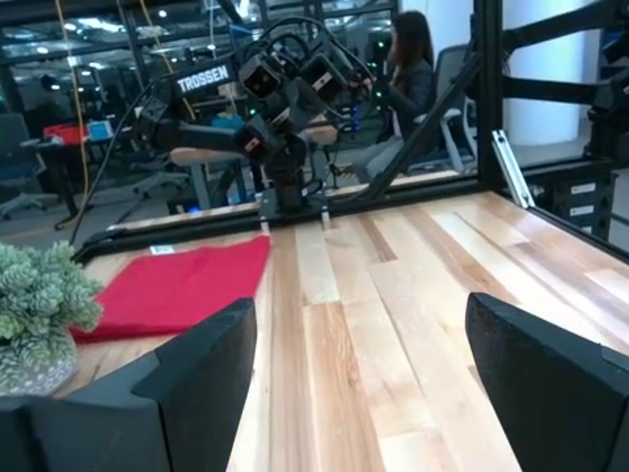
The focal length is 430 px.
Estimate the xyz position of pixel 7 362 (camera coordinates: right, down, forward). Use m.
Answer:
(-0.257, 0.106, 0.353)

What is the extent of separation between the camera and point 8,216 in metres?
4.44

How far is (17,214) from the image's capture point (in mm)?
4501

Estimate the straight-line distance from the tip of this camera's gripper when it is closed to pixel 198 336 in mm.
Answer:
44

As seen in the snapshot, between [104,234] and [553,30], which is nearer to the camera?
[553,30]

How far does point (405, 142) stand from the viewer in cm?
74.8

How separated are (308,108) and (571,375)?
1.868 feet

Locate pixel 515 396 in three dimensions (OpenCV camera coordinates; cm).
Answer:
(4.0, 3.2, 8.3)

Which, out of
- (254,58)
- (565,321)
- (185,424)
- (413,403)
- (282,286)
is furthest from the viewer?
(254,58)

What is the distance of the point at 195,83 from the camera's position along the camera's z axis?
0.71 metres

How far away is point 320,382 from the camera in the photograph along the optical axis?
36.1 cm

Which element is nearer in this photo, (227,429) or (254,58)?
(227,429)

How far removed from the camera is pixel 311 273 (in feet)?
1.85

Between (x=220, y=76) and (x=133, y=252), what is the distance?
1.097 feet

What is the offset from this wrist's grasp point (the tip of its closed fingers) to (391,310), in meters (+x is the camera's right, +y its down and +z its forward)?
(0.071, 0.059, 0.344)

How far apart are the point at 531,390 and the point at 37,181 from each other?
17.445ft

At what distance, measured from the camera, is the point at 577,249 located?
516 millimetres

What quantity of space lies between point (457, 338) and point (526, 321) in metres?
0.33

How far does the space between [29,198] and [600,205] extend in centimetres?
507.4

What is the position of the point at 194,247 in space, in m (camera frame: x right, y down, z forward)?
(-0.205, 0.019, 0.728)

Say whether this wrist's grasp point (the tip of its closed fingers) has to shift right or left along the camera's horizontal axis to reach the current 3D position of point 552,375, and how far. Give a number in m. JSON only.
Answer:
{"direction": "right", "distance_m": 0.029}

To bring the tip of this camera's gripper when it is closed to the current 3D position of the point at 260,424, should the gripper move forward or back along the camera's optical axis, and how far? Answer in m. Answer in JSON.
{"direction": "forward", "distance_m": 0.217}

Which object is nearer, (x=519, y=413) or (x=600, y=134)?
(x=519, y=413)

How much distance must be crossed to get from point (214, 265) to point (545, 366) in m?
0.58

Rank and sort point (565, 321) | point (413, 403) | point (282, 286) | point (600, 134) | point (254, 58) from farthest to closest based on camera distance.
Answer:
point (600, 134)
point (254, 58)
point (282, 286)
point (565, 321)
point (413, 403)

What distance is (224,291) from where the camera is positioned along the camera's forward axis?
53.8 centimetres

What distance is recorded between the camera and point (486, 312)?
0.310 feet
